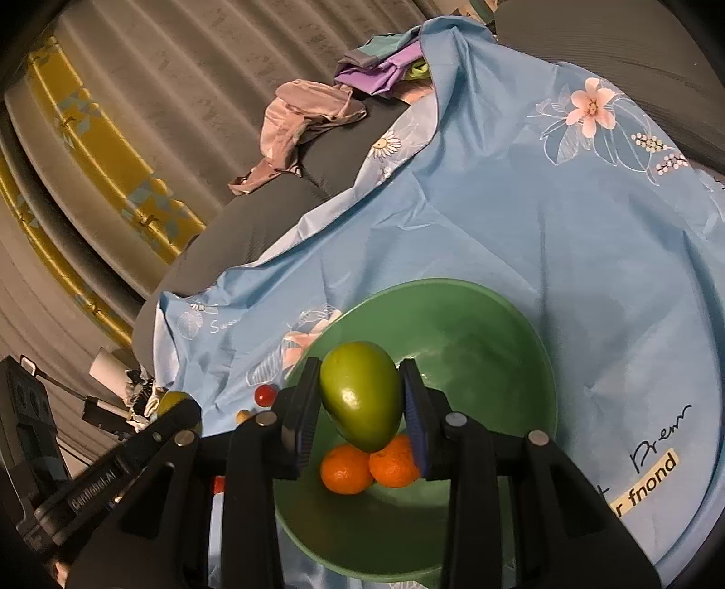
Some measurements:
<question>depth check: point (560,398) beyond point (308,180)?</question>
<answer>no</answer>
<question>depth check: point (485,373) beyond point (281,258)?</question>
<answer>no</answer>
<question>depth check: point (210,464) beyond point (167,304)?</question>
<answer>no</answer>
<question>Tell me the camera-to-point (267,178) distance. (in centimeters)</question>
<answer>57.1 centimetres</answer>
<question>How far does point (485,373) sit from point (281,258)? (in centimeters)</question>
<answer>49.5 centimetres</answer>
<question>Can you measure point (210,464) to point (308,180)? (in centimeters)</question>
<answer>59.5 centimetres</answer>
